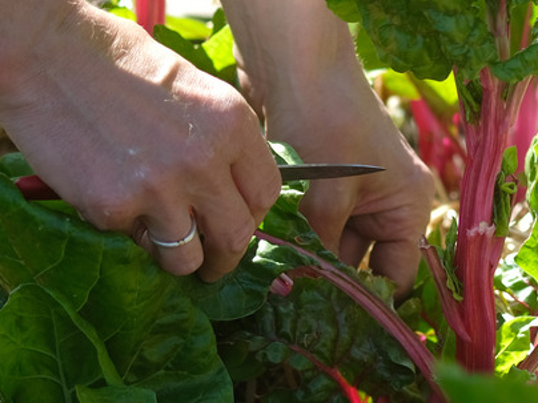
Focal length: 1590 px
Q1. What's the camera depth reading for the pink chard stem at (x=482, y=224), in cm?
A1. 88.9 cm.

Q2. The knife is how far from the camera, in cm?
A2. 90.7 cm.

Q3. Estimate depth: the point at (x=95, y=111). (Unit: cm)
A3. 82.2 cm.

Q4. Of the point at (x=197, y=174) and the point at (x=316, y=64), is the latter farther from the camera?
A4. Yep.

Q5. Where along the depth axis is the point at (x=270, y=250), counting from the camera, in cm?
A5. 92.2 cm.

